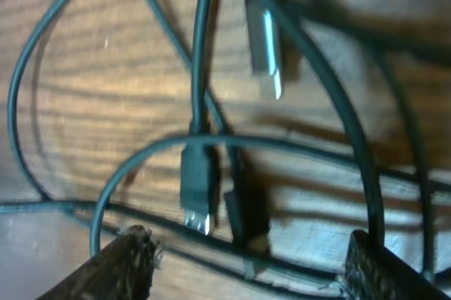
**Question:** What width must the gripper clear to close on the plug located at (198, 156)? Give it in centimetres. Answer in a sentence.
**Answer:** The plug located at (198, 156) is approximately 1.5 centimeters in width.

